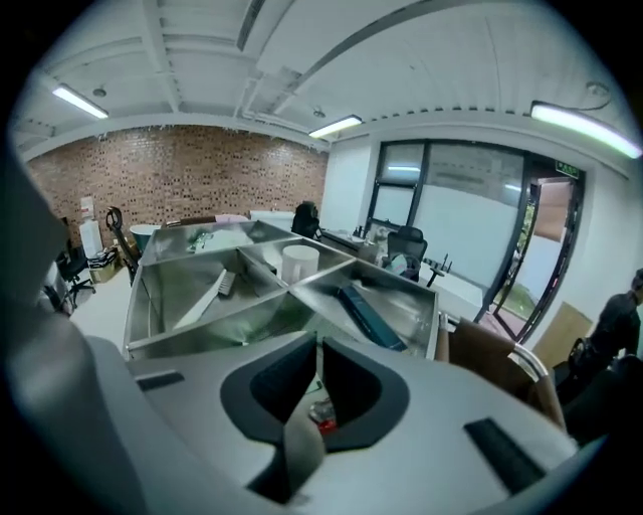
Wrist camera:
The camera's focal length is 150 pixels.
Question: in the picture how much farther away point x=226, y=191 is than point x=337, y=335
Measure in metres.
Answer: 2.56

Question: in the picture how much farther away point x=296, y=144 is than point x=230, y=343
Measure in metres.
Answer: 2.87

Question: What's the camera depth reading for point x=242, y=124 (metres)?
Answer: 2.16

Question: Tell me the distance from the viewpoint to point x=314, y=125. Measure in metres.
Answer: 2.65

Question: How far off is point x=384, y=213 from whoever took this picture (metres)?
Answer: 2.90

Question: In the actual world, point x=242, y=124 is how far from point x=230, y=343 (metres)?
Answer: 3.57

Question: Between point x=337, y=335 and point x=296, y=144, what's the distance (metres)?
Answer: 3.98

